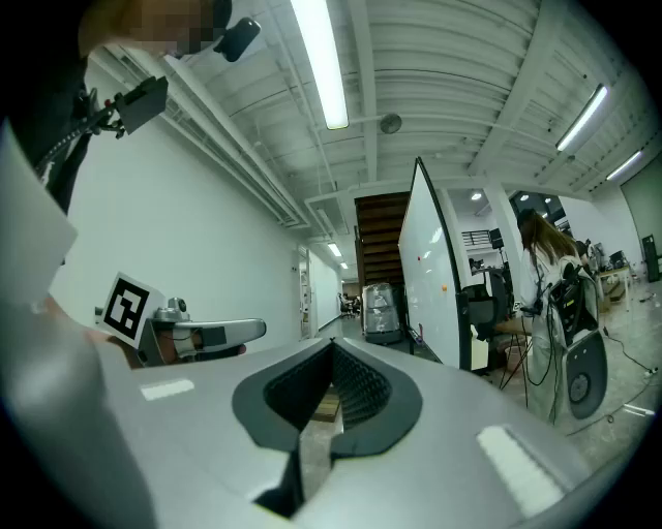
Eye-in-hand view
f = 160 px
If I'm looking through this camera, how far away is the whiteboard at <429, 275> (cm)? around 70.3 cm
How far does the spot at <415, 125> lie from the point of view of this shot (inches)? around 49.6 in
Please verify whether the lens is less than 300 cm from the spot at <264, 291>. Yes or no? yes
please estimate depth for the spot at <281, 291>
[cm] around 245.0 cm
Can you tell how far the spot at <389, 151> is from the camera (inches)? around 64.6 in
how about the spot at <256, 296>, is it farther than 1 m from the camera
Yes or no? yes
